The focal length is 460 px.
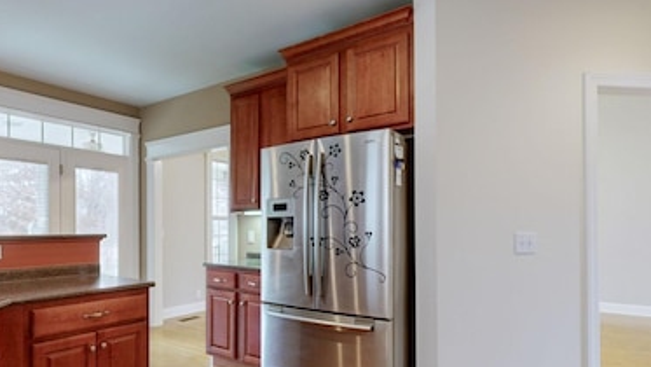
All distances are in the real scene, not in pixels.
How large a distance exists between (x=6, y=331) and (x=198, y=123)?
10.1 feet

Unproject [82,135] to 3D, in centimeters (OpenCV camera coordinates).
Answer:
(-253, -51, 443)

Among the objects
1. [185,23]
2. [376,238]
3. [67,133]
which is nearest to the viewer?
[376,238]

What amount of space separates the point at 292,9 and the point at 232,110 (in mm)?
1110

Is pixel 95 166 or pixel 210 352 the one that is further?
pixel 95 166

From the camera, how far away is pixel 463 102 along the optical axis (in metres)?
2.72

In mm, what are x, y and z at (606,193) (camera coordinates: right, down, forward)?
(3531, 172, 6650)

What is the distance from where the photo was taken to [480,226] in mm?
2681

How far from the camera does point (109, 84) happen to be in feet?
13.8

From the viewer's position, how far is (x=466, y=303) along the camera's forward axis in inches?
103

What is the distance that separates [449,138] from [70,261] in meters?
2.32

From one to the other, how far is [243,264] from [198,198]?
265 centimetres

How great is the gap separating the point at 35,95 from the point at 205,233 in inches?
110

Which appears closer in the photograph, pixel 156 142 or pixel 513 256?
pixel 513 256

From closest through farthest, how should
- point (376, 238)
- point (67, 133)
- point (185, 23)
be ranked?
1. point (376, 238)
2. point (185, 23)
3. point (67, 133)

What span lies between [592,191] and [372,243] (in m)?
1.25

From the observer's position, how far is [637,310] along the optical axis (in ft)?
20.7

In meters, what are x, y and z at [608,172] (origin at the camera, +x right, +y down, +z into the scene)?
(3.55, -0.10, 6.67)

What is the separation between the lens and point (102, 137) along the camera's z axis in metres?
4.66

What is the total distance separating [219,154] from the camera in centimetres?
625

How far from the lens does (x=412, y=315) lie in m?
2.74

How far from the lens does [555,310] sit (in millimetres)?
2747

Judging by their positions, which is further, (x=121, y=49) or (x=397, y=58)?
(x=121, y=49)
